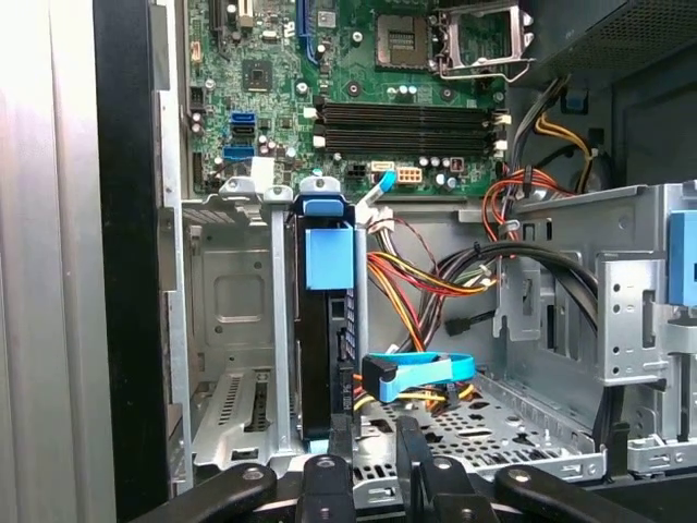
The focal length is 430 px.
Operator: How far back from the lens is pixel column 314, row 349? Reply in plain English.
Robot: 19.1 cm, roughly.
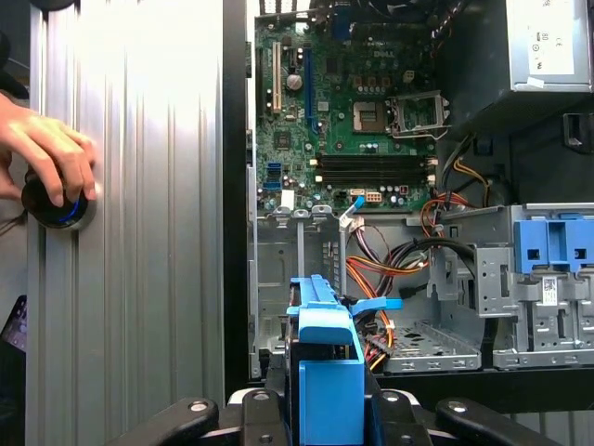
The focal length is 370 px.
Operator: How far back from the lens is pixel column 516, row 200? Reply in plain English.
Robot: 47.0 cm, roughly.
